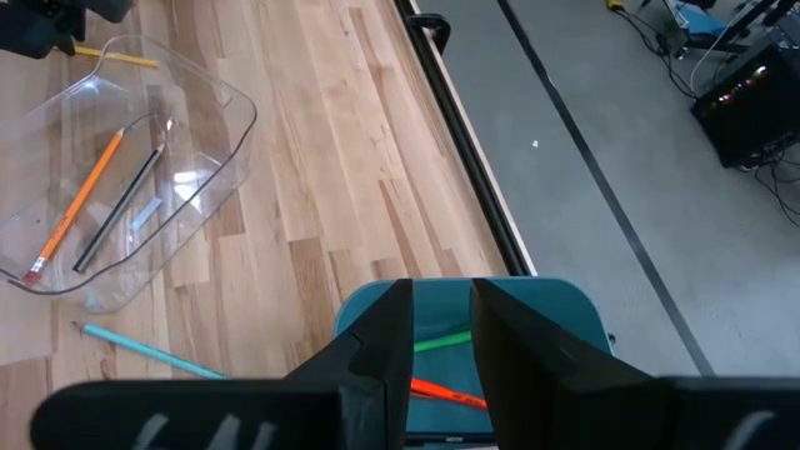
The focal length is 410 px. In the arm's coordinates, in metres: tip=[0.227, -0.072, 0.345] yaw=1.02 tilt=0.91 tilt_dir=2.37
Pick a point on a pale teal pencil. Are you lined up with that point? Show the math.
Pale teal pencil: at (98, 331)
Where the gripper would land if lowered straight down: (321, 413)
Offset right in the image ~ -0.217 m
Offset up in the image ~ 0.063 m
Image right, in the arm's axes = (cos(yaw), sin(yaw)) = (cos(1.02), sin(1.02)) = (0.523, 0.852)
Image up, in the arm's axes = (-sin(yaw), cos(yaw)) = (-0.852, 0.523)
Move = offset right * image right + offset up * image up = -0.217 * (0.523, 0.852) + 0.063 * (-0.852, 0.523) = (-0.167, -0.152) m
New position = tip + move = (0.227, -0.072) + (-0.167, -0.152) = (0.060, -0.224) m
Distance to move = sqrt((-0.167)**2 + (-0.152)**2) = 0.226 m
Lined up (within 0.02 m)? 0.226 >= 0.02, so no
